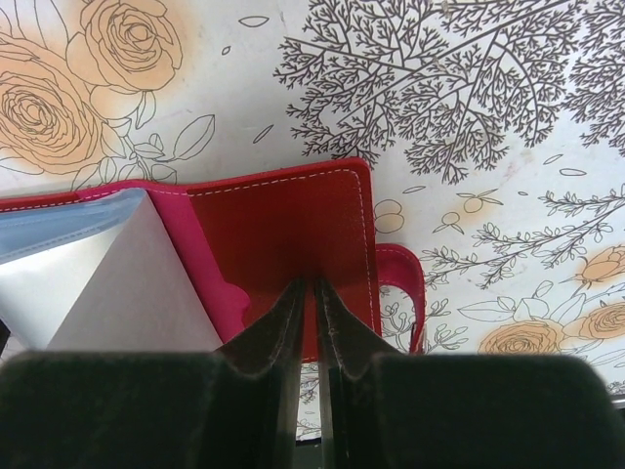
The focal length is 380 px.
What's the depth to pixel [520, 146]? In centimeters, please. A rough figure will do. Pixel [520, 146] lies at roughly 12cm from the camera.
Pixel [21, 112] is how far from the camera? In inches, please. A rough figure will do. Measured from the camera, pixel [21, 112] is 5in away.
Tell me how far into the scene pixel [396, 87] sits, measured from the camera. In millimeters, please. Looking through the camera, pixel [396, 87] is about 112mm away.
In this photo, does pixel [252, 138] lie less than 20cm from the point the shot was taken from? yes
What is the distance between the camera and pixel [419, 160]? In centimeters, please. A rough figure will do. In camera coordinates, pixel [419, 160] has a depth of 13cm.
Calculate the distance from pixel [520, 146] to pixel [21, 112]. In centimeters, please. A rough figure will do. Between pixel [520, 146] and pixel [21, 112], the distance is 16cm.
